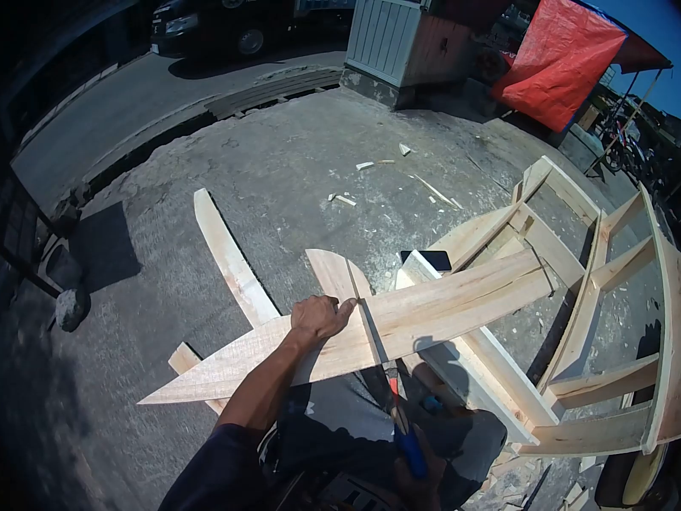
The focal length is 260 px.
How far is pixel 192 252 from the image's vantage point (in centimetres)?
92.8

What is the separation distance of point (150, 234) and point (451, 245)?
123.7cm

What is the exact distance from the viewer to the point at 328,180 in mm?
1180

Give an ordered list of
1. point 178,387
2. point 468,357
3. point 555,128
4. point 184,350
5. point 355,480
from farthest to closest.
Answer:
point 555,128, point 184,350, point 468,357, point 178,387, point 355,480

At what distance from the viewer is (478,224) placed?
0.911m

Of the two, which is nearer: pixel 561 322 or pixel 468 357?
pixel 468 357

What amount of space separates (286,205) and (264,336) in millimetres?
694

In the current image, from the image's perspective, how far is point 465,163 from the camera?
4.545ft

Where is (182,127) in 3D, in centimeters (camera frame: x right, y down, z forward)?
(-119.9, -95.5, 152.3)

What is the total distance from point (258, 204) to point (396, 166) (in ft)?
2.379

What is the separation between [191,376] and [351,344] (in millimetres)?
353

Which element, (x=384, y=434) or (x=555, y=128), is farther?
(x=555, y=128)

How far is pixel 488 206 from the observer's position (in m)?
1.194

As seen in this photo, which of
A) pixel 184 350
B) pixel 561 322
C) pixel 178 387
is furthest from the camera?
pixel 561 322

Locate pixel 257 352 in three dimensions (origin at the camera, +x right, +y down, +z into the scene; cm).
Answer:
(-17.3, 19.8, 49.4)

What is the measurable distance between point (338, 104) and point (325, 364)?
5.767 feet

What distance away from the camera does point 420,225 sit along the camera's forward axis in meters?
1.075

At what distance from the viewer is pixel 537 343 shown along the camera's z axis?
2.655ft

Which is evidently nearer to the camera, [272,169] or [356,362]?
[356,362]

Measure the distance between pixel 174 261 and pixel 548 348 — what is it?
5.256ft

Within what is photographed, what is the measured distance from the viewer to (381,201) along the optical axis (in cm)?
113.7

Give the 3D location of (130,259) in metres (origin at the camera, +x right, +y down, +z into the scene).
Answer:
(-0.938, 0.012, 0.883)

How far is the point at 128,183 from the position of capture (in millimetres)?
1125
